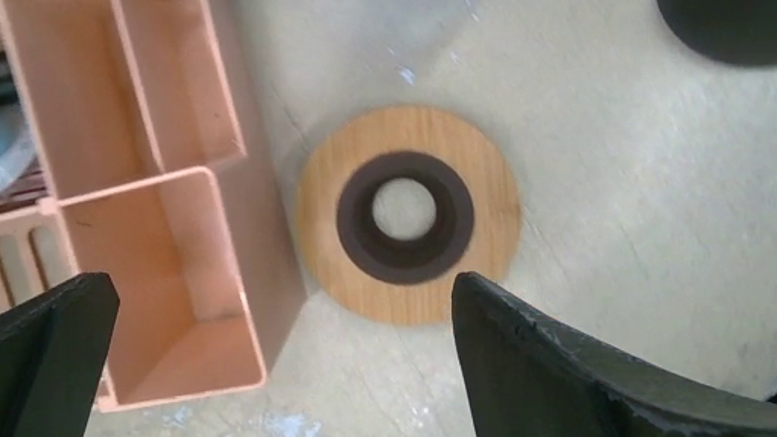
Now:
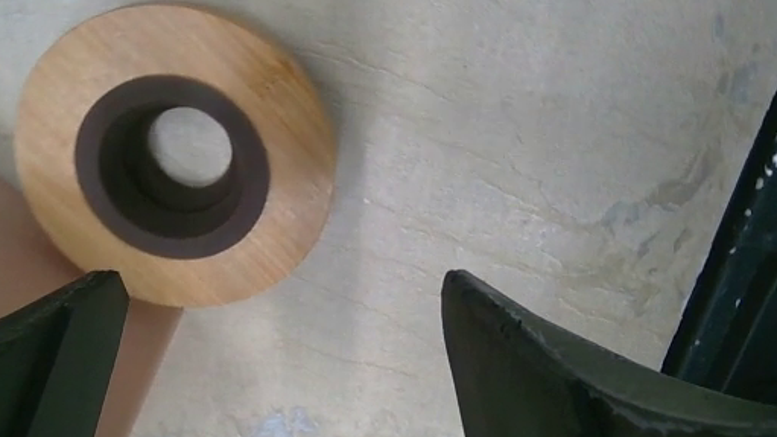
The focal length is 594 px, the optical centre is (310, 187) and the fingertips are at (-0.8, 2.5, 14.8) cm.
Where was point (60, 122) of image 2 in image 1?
[364, 147]
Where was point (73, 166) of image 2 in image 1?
[349, 174]
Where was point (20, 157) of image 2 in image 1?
[322, 147]
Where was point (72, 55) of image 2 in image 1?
[406, 119]
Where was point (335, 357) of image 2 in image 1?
[375, 402]
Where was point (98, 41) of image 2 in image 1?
[427, 123]
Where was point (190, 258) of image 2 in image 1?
[367, 272]
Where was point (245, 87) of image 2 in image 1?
[486, 203]
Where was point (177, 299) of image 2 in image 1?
[336, 292]
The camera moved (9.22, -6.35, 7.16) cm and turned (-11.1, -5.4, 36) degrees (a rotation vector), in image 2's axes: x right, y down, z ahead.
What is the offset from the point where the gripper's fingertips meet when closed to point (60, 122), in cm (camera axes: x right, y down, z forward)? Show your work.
Same point in image 1: (364, 147)
Lens distortion: small
Corrected for the turn = (364, 147) rotated by (11.1, 5.4, -36) degrees = (349, -8)
Disparity in x = 349 - 60 = 289 px
Pixels from centre = 349 - 310 = 39 px
Depth = (focal length × move right - pixels from centre × move ahead) / disparity = (594 × 9.22 - 39 × 7.16) / 289 = (5476.68 - 279.24) / 289 = 5197.44 / 289 = 18.0 cm
Right of the camera = (x - centre x) × depth / focal length = (60 - 310) × 18.0 / 594 = -7.6 cm
Down from the camera = (y - centre y) × depth / focal length = (122 - 187) × 18.0 / 594 = -2.0 cm
From the fingertips = (right, down, depth) - fingertips = (-7.6, -2.0, 18.0) - (-0.8, 2.5, 14.8) = (-6.8, -4.5, 3.2) cm
Would the fingertips close on that exact spot? no
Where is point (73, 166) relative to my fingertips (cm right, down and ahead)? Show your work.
Same point in image 1: (349, 174)
Lens distortion: small
Corrected for the turn = (349, 174) rotated by (11.1, 5.4, -36) degrees = (352, 25)
Disparity in x = 352 - 73 = 279 px
Pixels from centre = 352 - 310 = 42 px
Depth = (focal length × move right - pixels from centre × move ahead) / disparity = (594 × 9.22 - 42 × 7.16) / 279 = (5476.68 - 300.72) / 279 = 5175.96 / 279 = 18.6 cm
Right of the camera = (x - centre x) × depth / focal length = (73 - 310) × 18.6 / 594 = -7.4 cm
Down from the camera = (y - centre y) × depth / focal length = (166 - 187) × 18.6 / 594 = -0.7 cm
From the fingertips = (right, down, depth) - fingertips = (-7.4, -0.7, 18.6) - (-0.8, 2.5, 14.8) = (-6.6, -3.2, 3.8) cm
Would the fingertips close on that exact spot? no
